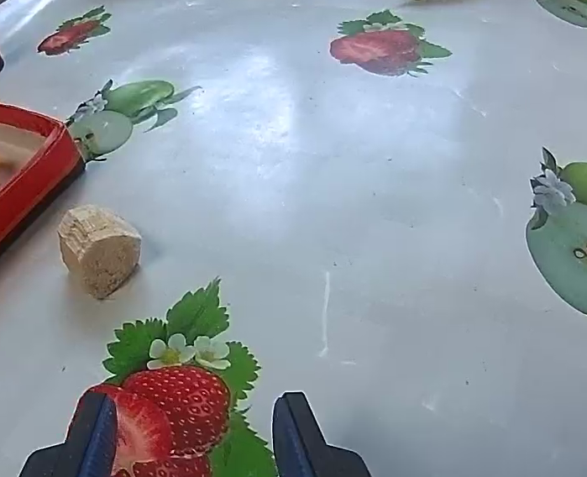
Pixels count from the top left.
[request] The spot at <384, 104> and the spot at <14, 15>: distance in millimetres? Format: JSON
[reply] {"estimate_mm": 428}
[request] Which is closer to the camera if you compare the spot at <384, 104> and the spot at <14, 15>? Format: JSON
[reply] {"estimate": "spot at <384, 104>"}
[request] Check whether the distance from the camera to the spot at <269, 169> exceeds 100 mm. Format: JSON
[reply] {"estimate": true}
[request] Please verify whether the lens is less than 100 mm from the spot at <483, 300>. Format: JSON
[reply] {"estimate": false}
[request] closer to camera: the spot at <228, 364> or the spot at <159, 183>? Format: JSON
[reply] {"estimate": "spot at <228, 364>"}
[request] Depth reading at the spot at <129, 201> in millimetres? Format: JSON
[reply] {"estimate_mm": 237}
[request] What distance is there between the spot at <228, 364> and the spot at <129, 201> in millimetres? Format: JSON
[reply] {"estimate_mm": 103}
